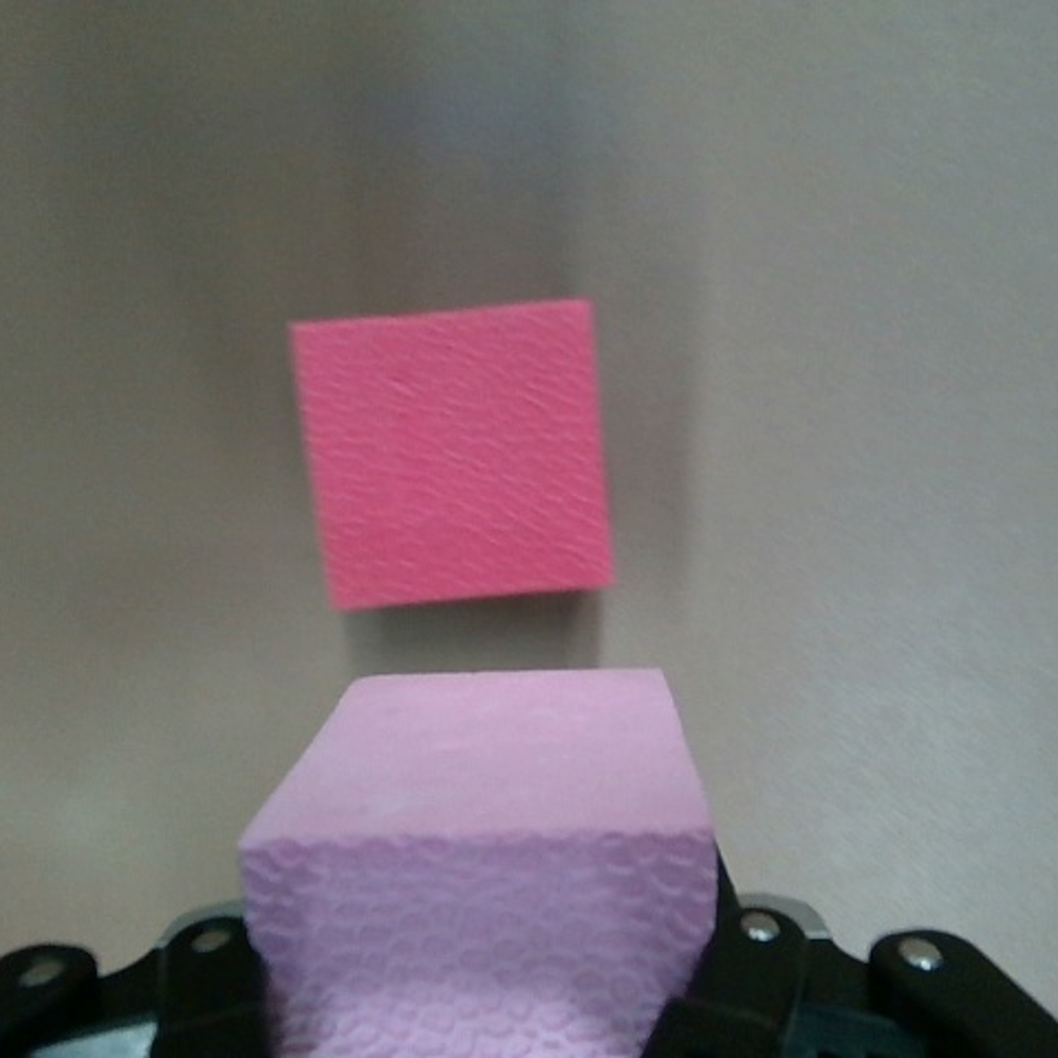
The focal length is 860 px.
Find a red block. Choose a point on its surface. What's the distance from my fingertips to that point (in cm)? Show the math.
Where the fingertips would meet: at (508, 843), depth ~ 16.4 cm
Red block: at (452, 452), depth ~ 17.6 cm
Ahead = object depth - fingertip depth = 17.6 - 16.4 = 1.2 cm
Right of the fingertips ~ -1.2 cm
Down from the fingertips ~ -7.6 cm
Straight-line distance = sqrt(ahead**2 + right**2 + down**2) = sqrt(1.2**2 + (-1.2)**2 + (-7.6)**2) = 7.8 cm
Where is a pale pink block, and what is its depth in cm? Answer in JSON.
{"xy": [483, 838], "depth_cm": 10.9}
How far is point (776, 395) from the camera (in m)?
0.228
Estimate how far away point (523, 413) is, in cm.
17.4
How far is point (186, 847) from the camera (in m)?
0.271
